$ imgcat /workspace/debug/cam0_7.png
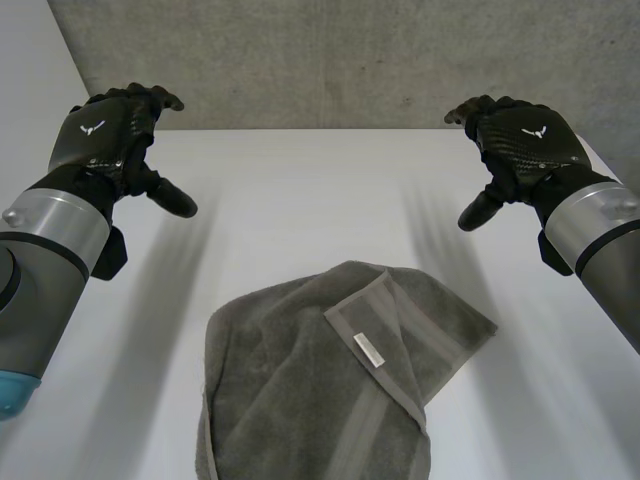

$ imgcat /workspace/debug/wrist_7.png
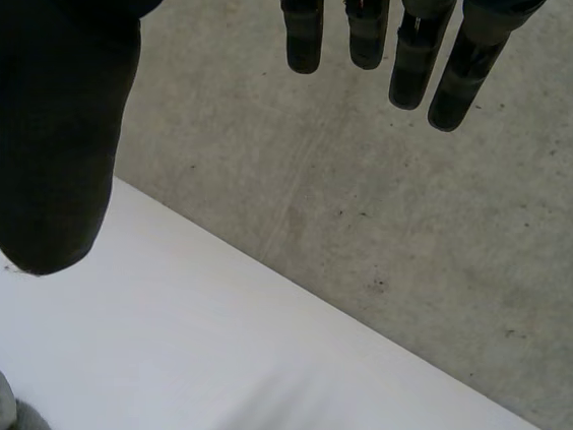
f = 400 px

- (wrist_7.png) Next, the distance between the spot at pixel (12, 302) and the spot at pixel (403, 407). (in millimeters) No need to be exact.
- About 449mm apart.
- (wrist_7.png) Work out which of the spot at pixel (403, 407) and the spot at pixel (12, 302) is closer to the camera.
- The spot at pixel (12, 302), I think.
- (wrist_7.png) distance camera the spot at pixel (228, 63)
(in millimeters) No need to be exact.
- 754mm from the camera.
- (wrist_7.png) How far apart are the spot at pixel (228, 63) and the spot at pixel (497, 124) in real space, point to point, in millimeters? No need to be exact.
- I'd say 479mm.
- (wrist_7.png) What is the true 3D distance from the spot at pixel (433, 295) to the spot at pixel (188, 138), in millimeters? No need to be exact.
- About 538mm.
